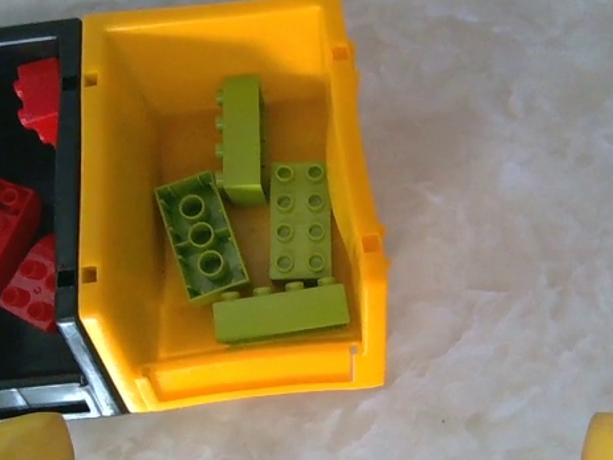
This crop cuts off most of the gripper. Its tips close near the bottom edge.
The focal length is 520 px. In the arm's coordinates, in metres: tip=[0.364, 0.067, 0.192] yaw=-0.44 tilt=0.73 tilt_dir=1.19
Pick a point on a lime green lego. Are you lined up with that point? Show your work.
Lime green lego: pixel (206, 249)
Where the gripper would land, going straight down: (345, 408)
Error right in the picture ≈ -0.070 m
Error up in the picture ≈ 0.079 m
Picture right, in the arm's axes = (cos(yaw), sin(yaw)) = (cos(-0.44), sin(-0.44)) = (0.905, -0.426)
Picture up, in the arm's axes = (-sin(yaw), cos(yaw)) = (0.426, 0.905)
Move = error right · picture right + error up · picture up = -0.070 · (0.905, -0.426) + 0.079 · (0.426, 0.905) = (-0.030, 0.101) m
Goal = tip + move = (0.364, 0.067) + (-0.030, 0.101) = (0.334, 0.168) m
Length of the move = √((-0.030)² + 0.101²) = 0.105 m
Lined up (within 0.02 m)? 0.105 ≥ 0.02, so no
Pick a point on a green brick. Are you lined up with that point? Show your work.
Green brick: pixel (300, 204)
Where the gripper would land, going straight down: (345, 408)
Error right in the picture ≈ -0.022 m
Error up in the picture ≈ 0.103 m
Picture right, in the arm's axes = (cos(yaw), sin(yaw)) = (cos(-0.44), sin(-0.44)) = (0.905, -0.426)
Picture up, in the arm's axes = (-sin(yaw), cos(yaw)) = (0.426, 0.905)
Move = error right · picture right + error up · picture up = -0.022 · (0.905, -0.426) + 0.103 · (0.426, 0.905) = (0.024, 0.103) m
Goal = tip + move = (0.364, 0.067) + (0.024, 0.103) = (0.388, 0.170) m
Length of the move = √(0.024² + 0.103²) = 0.106 m
Lined up (within 0.02 m)? 0.106 ≥ 0.02, so no
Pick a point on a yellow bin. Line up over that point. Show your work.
Yellow bin: pixel (155, 64)
Where the gripper would land, going straight down: (345, 408)
Error right in the picture ≈ -0.091 m
Error up in the picture ≈ 0.166 m
Picture right, in the arm's axes = (cos(yaw), sin(yaw)) = (cos(-0.44), sin(-0.44)) = (0.905, -0.426)
Picture up, in the arm's axes = (-sin(yaw), cos(yaw)) = (0.426, 0.905)
Move = error right · picture right + error up · picture up = -0.091 · (0.905, -0.426) + 0.166 · (0.426, 0.905) = (-0.012, 0.189) m
Goal = tip + move = (0.364, 0.067) + (-0.012, 0.189) = (0.352, 0.256) m
Length of the move = √((-0.012)² + 0.189²) = 0.189 m
Lined up already (within 0.02 m)? 0.189 ≥ 0.02, so no
